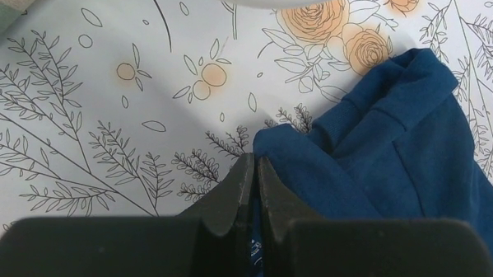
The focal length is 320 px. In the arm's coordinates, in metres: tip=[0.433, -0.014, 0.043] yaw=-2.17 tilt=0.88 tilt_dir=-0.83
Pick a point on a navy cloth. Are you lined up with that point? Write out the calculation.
Navy cloth: at (390, 153)
Spot straight below the gripper: (243, 157)
Error right in the image ~ 0.082 m
Error up in the image ~ 0.001 m
Image right, in the arm's axes = (cos(yaw), sin(yaw)) = (cos(-2.17), sin(-2.17)) = (-0.564, -0.826)
Image up, in the arm's axes = (-sin(yaw), cos(yaw)) = (0.826, -0.564)
Move = error right * image right + error up * image up = 0.082 * (-0.564, -0.826) + 0.001 * (0.826, -0.564) = (-0.045, -0.068) m
Goal = tip + move = (0.433, -0.014) + (-0.045, -0.068) = (0.388, -0.082) m
Distance to move = sqrt((-0.045)**2 + (-0.068)**2) = 0.082 m
Lined up (within 0.02 m)? 0.082 >= 0.02, so no
